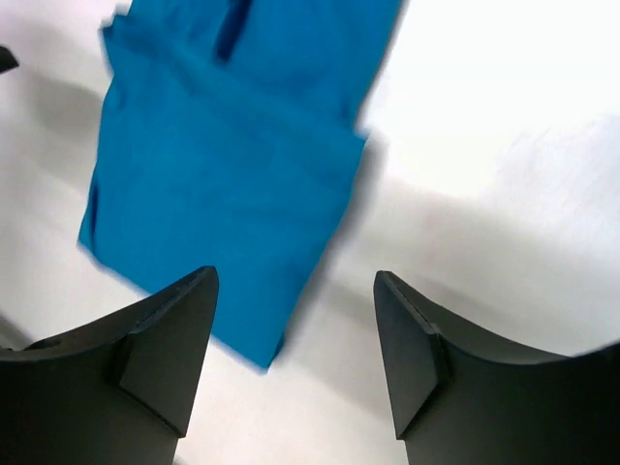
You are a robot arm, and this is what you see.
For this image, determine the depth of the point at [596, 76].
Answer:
It's roughly 17.3 cm from the lens.
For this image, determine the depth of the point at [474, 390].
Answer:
It's roughly 6.2 cm from the lens.
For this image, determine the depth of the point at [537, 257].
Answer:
It's roughly 19.6 cm from the lens.
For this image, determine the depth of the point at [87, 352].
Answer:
It's roughly 6.9 cm from the lens.
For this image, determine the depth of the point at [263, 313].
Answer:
It's roughly 25.7 cm from the lens.
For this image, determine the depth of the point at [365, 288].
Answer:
It's roughly 24.1 cm from the lens.
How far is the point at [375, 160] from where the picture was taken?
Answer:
Its depth is about 22.5 cm.
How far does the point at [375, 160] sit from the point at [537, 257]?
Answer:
Estimated: 10.1 cm.
